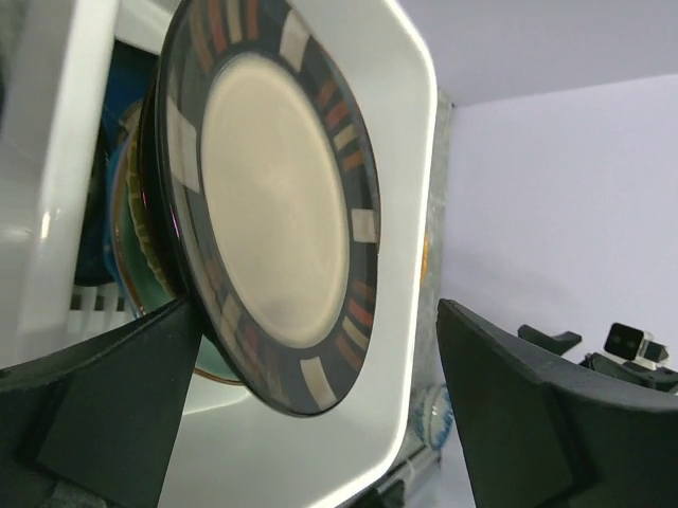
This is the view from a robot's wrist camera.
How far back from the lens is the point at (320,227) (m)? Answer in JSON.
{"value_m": 0.256}
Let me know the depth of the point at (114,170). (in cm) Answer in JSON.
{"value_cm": 21.3}
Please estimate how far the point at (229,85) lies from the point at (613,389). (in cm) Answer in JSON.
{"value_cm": 18.9}
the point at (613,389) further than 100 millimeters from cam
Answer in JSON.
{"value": false}
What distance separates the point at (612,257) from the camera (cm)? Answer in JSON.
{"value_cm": 72.8}
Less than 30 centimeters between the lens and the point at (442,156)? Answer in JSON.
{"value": false}
